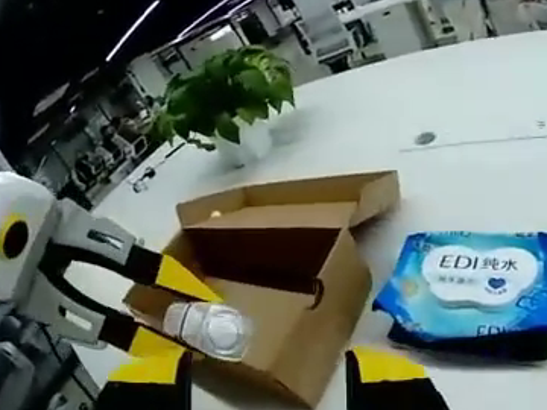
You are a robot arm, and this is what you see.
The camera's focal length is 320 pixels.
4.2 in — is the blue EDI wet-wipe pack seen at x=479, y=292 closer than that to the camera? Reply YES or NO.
NO
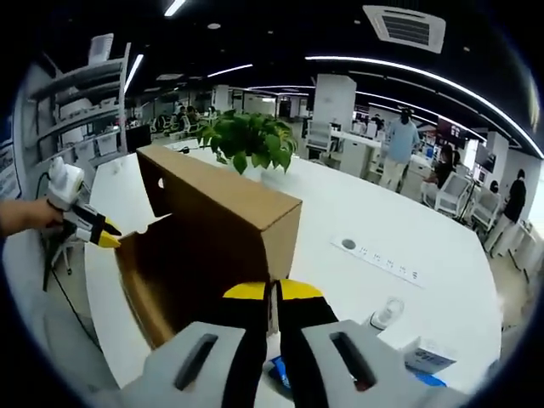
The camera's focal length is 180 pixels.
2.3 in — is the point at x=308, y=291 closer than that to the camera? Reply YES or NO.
NO
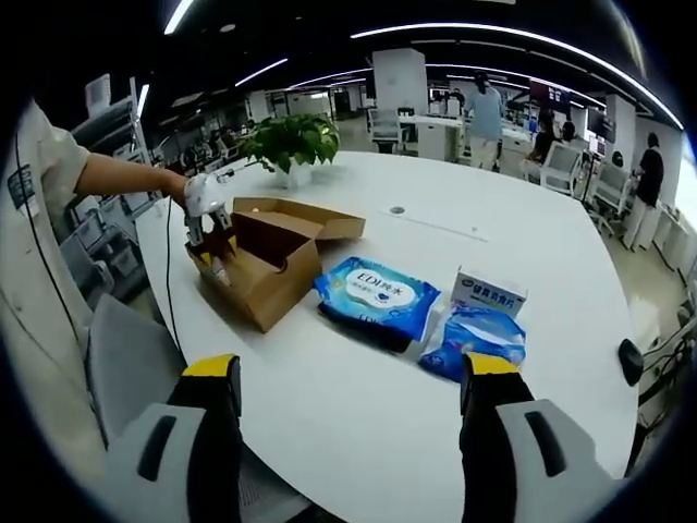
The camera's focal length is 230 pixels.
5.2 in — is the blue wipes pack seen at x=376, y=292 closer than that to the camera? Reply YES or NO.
NO
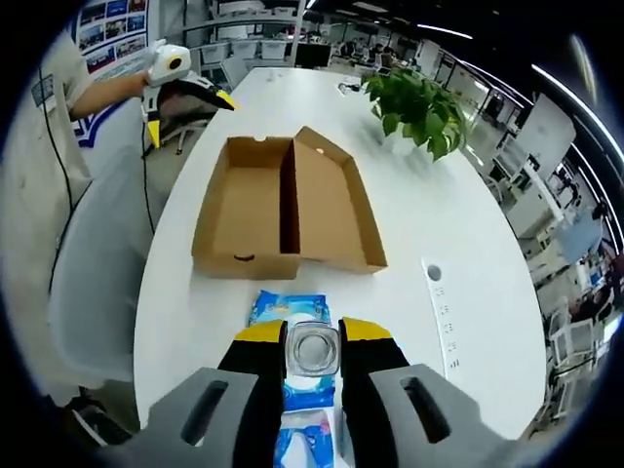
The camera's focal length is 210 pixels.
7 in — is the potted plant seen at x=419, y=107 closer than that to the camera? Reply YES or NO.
NO
